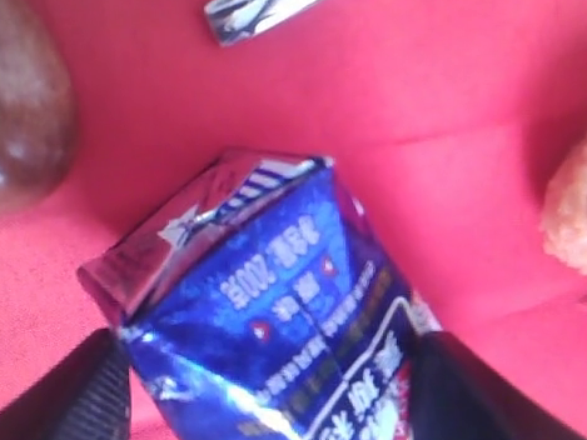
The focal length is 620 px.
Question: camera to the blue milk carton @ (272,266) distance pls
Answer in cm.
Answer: approximately 10.0 cm

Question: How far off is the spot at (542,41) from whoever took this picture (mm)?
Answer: approximately 143 mm

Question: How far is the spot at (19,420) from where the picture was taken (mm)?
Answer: approximately 84 mm

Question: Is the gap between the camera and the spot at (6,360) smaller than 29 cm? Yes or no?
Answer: yes

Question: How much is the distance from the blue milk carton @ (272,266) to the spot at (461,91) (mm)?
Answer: approximately 71 mm

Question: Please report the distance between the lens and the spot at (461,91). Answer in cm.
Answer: approximately 14.3 cm

